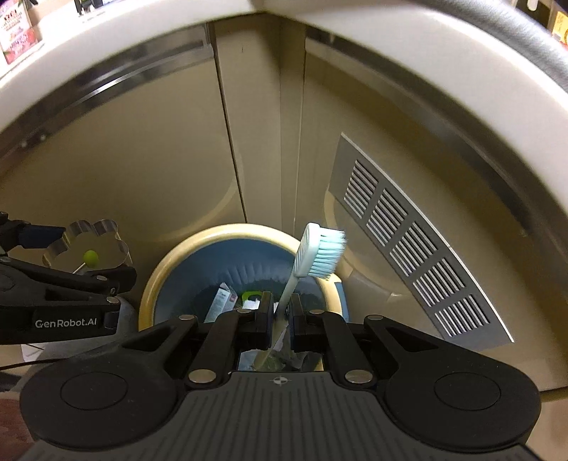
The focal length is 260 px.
From the camera's point of view, which is nearer: the spot at [268, 251] or the spot at [121, 248]? Reply in plain English. Answer: The spot at [121, 248] sits closer.
Which has more distance from the camera: the spot at [313, 133] or the spot at [367, 61]? Reply in plain English. Answer: The farther one is the spot at [313, 133].
Pick the nearer of the spot at [210, 238] and the spot at [441, 190]. Reply in plain English. Answer: Closer: the spot at [441, 190]
Say how far the spot at [210, 238] is from the spot at [207, 149]. Roughly is fine. Reply in plain English. Answer: Just about 13 cm.
Please tell me the depth of the spot at [207, 149] as seen from the camera. Roughly is fine. Reply in plain English. Answer: 29 cm or so.
